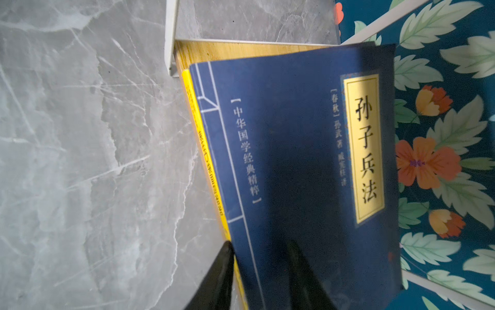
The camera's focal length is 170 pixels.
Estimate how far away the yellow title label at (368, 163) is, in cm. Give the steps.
Actual span ≈ 8.9 cm
Opposite edges: (360, 76), (373, 215)
Span in pixels = √((373 − 360)² + (215 − 76)²) = 140 px
Depth = focal length × actual span / span in pixels = 170 × 8.9 / 140 = 10.8 cm
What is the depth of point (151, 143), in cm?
14.3
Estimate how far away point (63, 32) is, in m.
0.119
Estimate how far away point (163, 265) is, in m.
0.144
